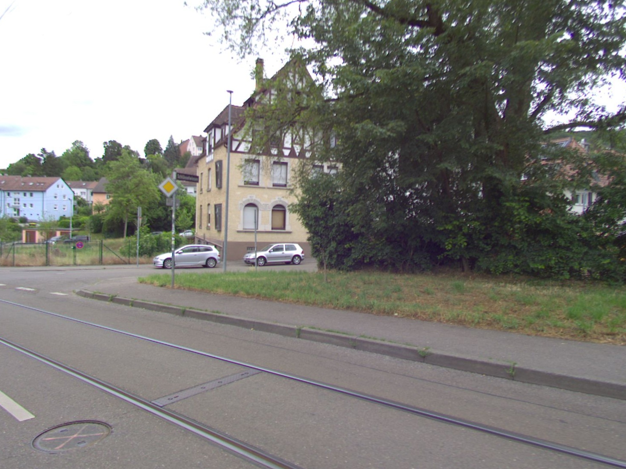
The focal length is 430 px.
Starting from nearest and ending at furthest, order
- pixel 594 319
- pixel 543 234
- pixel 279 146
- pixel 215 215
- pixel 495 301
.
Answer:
pixel 594 319 < pixel 495 301 < pixel 543 234 < pixel 279 146 < pixel 215 215

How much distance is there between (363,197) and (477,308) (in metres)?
5.82

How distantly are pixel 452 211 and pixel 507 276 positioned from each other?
6.68ft

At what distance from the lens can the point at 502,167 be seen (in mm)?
9592

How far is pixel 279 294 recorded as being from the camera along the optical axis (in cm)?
968

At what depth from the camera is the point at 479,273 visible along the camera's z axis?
1141cm

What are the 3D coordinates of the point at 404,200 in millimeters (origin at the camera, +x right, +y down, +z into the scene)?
(2490, -904, 11917)

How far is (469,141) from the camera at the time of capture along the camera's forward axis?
10.2 m

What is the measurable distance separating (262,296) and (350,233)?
14.9 feet

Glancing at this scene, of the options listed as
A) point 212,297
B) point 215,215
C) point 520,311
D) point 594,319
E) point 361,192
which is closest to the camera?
point 594,319

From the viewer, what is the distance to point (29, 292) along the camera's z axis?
13149 mm

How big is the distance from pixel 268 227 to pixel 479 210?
2179 centimetres

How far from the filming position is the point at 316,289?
972cm

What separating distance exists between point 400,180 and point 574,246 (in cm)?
444

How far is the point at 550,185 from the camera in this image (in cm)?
1030

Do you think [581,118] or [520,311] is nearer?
[520,311]

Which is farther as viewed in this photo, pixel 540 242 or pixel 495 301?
pixel 540 242

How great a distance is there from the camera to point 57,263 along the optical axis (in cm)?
2658

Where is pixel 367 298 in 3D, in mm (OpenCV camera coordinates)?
(1063, 1230, 8530)

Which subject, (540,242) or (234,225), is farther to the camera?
(234,225)

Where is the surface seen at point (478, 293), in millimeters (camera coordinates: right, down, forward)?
(3149, 1091, 8395)

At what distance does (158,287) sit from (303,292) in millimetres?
4894

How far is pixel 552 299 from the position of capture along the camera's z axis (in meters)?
7.98
